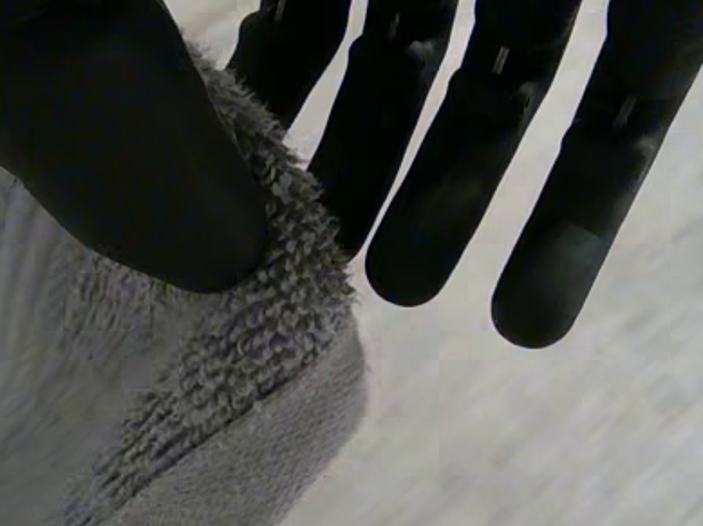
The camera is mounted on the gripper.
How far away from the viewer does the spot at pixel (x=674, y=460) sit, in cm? 63.8 cm
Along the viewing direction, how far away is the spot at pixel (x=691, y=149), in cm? 77.0 cm
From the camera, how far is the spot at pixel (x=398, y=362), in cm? 60.2 cm
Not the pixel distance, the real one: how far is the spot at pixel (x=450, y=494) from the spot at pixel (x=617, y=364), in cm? 20.5 cm
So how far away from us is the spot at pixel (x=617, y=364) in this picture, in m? 0.657 m
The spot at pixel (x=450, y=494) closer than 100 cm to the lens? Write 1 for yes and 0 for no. 1
